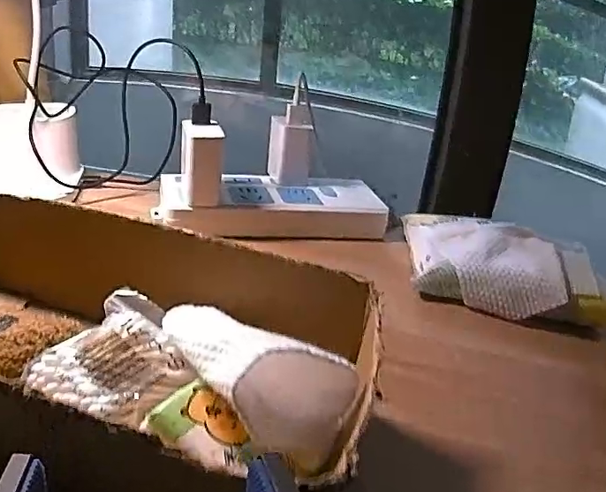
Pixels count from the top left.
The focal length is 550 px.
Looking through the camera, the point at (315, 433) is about 0.191 metres away.
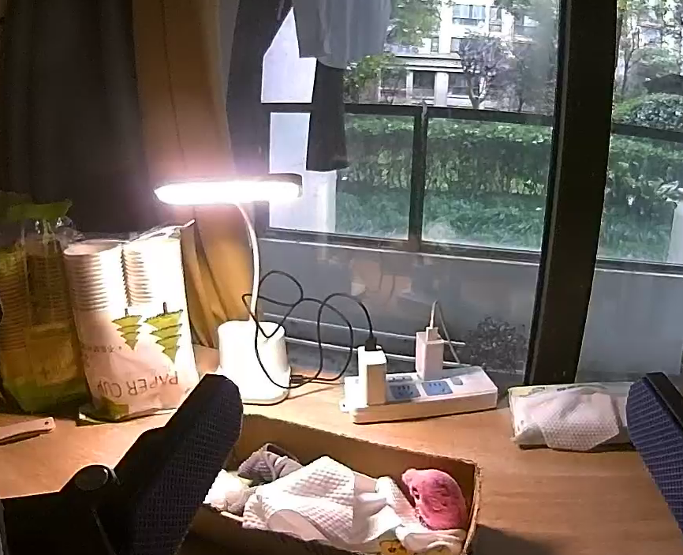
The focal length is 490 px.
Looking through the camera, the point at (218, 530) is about 0.361 metres away.
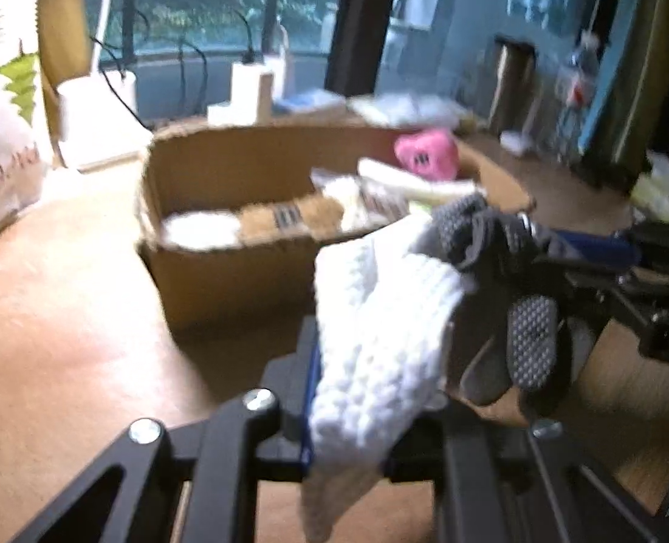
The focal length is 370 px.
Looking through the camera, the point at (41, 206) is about 0.247 metres away.
